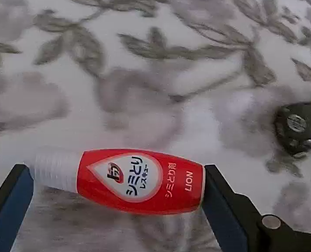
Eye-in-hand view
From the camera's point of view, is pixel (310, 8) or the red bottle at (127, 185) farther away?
Pixel (310, 8).
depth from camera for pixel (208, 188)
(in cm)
Approximately 10 cm.
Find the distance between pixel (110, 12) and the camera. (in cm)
Approximately 18 cm.
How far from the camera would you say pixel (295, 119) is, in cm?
Approximately 16 cm.
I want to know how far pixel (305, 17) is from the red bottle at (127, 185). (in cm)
Approximately 24 cm.
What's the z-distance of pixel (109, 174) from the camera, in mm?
Approximately 104 mm.
